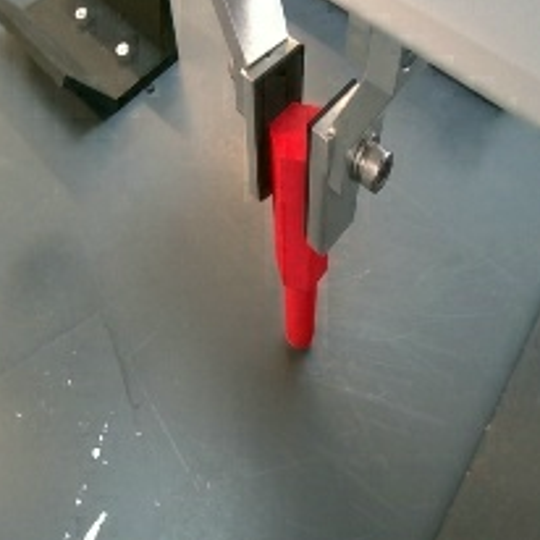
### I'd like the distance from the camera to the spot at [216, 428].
It's roughly 199 millimeters from the lens.

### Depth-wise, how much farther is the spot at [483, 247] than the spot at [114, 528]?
Estimated 60 millimeters.

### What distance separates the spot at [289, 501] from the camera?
185 millimeters, roughly.

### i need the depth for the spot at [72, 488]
It's 188 millimeters away.

